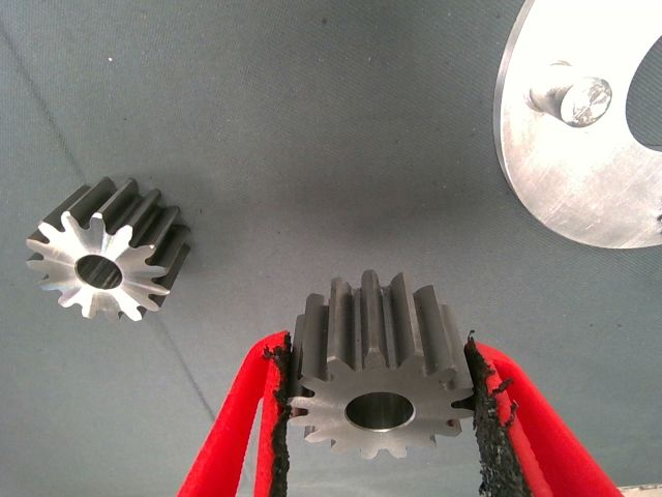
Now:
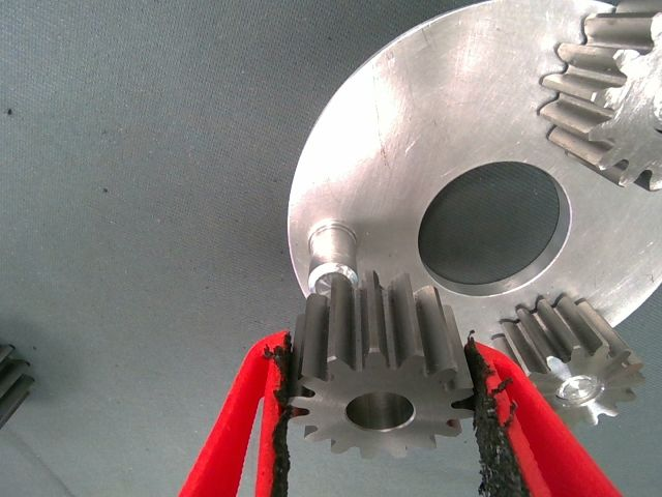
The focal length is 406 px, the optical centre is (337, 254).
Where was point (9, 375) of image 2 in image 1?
[172, 243]
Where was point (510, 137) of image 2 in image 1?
out of view
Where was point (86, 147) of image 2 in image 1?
out of view
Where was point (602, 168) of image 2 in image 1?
out of view
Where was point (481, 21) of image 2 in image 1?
out of view
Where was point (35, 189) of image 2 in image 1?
[251, 17]
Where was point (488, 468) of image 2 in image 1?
on the gripper
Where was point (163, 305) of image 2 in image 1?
[344, 162]
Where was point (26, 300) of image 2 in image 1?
[206, 153]
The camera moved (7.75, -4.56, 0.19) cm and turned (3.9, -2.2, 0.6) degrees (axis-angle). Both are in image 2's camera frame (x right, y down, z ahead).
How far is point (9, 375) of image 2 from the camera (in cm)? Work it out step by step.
Match in image 1: (172, 243)
Lens distortion: small
Without the rotation = (172, 243) rotated by (-3.9, 2.2, -0.6) degrees = (190, 272)
Parallax in x = 190 − 9 = 181 px
Pixels from centre = 190 − 337 = -147 px
Depth = (focal length × move right − pixels from centre × move ahead) ÷ parallax = (406 × 7.75 − (-147) × 0.19) ÷ 181 = (3146.5 − (-27.93)) ÷ 181 = 3174.43 ÷ 181 = 17.5 cm
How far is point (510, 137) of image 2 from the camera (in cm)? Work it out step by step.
Match in image 1: out of view, so can't triangulate
Depth ≈ 12.0 cm
